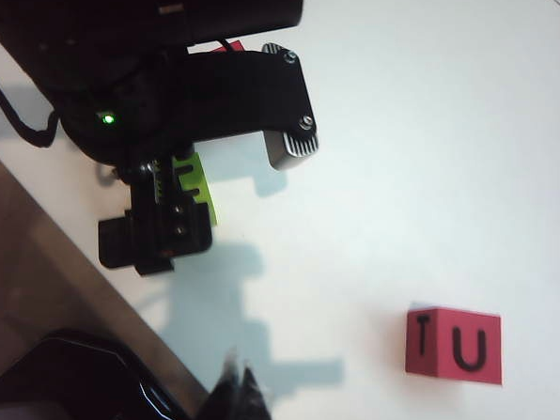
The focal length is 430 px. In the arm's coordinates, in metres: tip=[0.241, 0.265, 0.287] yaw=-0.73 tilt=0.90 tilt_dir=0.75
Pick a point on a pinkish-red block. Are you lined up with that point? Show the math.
Pinkish-red block: pixel (450, 343)
Spot straight below the gripper: (233, 367)
Gap right in the image ≈ 0.154 m
Gap up in the image ≈ 0.020 m
Image right, in the arm's axes = (cos(yaw), sin(yaw)) = (cos(-0.73), sin(-0.73)) = (0.745, -0.667)
Image up, in the arm's axes = (-sin(yaw), cos(yaw)) = (0.667, 0.745)
Move = gap right × image right + gap up × image up = 0.154 × (0.745, -0.667) + 0.020 × (0.667, 0.745) = (0.128, -0.088) m
New position = tip + move = (0.241, 0.265) + (0.128, -0.088) = (0.369, 0.177) m
Length of the move = √(0.128² + (-0.088)²) = 0.155 m
Lined up (within 0.02 m)? 0.155 ≥ 0.02, so no
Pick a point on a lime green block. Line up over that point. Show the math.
Lime green block: pixel (194, 179)
Spot straight below the gripper: (233, 367)
Gap right in the image ≈ -0.039 m
Gap up in the image ≈ 0.135 m
Image right, in the arm's axes = (cos(yaw), sin(yaw)) = (cos(-0.73), sin(-0.73)) = (0.745, -0.667)
Image up, in the arm's axes = (-sin(yaw), cos(yaw)) = (0.667, 0.745)
Move = gap right × image right + gap up × image up = -0.039 × (0.745, -0.667) + 0.135 × (0.667, 0.745) = (0.061, 0.127) m
New position = tip + move = (0.241, 0.265) + (0.061, 0.127) = (0.302, 0.392) m
Length of the move = √(0.061² + 0.127²) = 0.141 m
Lined up to begin with (within 0.02 m)? 0.141 ≥ 0.02, so no
